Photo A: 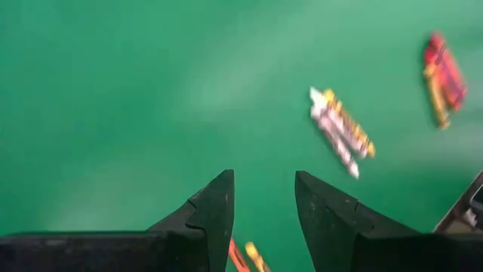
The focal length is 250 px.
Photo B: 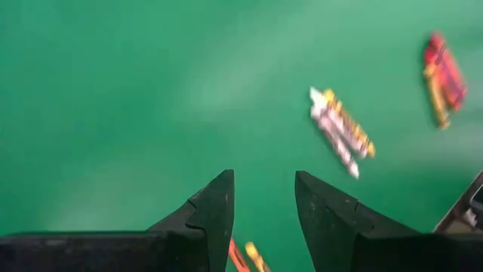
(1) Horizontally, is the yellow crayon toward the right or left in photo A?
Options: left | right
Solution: right
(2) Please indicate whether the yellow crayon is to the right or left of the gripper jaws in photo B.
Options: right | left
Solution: right
